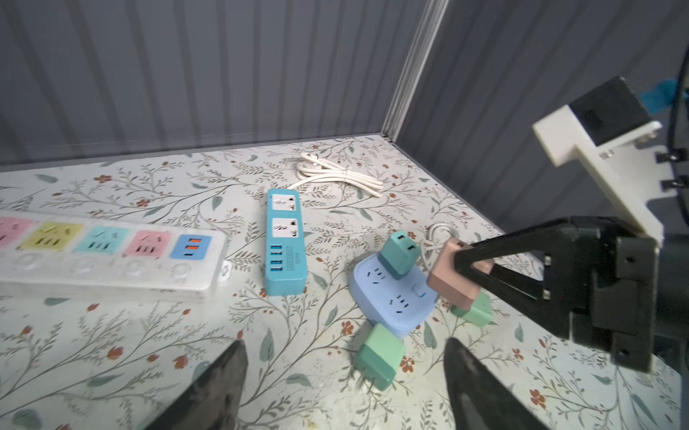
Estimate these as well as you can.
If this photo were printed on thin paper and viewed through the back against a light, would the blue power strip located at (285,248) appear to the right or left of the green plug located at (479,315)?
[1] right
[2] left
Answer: 1
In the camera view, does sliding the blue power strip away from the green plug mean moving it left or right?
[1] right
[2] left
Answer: 2
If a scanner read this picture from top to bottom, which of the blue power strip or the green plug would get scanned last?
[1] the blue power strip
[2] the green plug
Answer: 2
